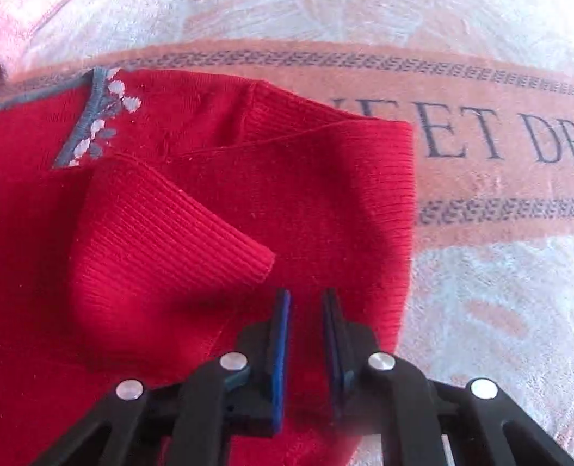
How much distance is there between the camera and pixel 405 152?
0.501ft

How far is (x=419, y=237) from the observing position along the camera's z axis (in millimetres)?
162

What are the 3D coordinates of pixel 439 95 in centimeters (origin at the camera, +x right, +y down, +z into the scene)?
(9.9, -8.9, 18.8)

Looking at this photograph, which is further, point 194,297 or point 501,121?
point 501,121

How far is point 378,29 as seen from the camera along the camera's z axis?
206 mm

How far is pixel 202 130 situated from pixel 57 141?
104mm

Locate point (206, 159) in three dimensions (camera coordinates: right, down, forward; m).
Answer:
(-0.040, -0.037, 0.161)

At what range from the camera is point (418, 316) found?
0.498 feet

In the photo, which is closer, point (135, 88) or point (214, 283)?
point (214, 283)

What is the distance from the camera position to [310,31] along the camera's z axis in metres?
0.204

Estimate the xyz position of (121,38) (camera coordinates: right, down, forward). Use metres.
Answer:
(-0.132, -0.149, 0.206)

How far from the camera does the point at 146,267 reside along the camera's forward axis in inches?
4.78

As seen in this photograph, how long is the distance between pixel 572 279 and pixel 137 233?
0.240 m

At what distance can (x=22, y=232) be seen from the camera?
0.490 ft

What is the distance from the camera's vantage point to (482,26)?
21.2cm

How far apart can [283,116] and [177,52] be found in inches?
3.91

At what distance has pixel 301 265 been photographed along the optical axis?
0.143 m

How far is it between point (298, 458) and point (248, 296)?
0.266 feet

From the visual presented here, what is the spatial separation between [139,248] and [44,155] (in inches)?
5.07

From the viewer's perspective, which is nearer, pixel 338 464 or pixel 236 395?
pixel 236 395

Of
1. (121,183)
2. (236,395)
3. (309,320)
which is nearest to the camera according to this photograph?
(236,395)

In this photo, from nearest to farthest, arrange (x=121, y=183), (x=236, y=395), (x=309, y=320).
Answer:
(x=236, y=395), (x=121, y=183), (x=309, y=320)
